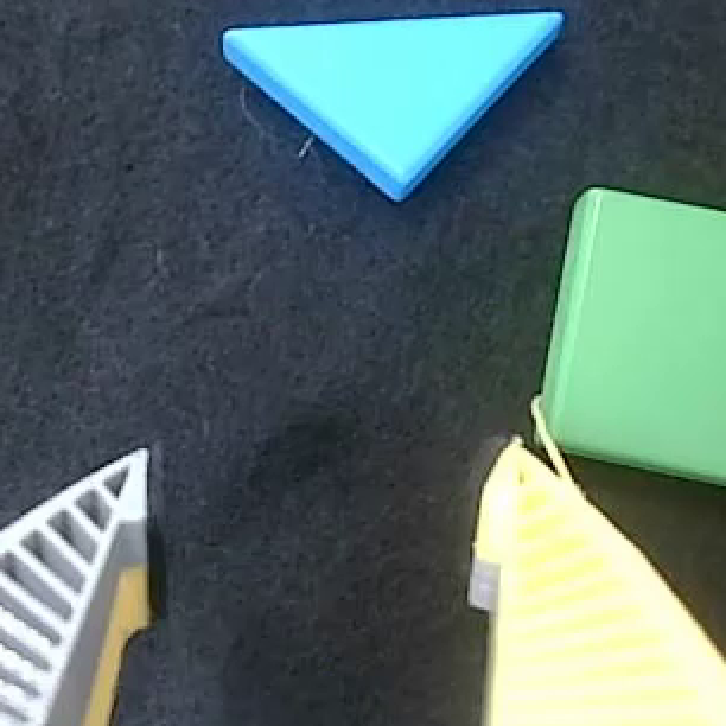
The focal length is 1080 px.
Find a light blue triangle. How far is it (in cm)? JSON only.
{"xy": [397, 86], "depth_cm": 15.1}
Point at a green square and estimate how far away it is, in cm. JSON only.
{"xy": [693, 338], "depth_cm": 13.9}
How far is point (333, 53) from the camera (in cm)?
15.3
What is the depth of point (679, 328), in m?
0.14
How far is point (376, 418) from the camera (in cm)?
15.1
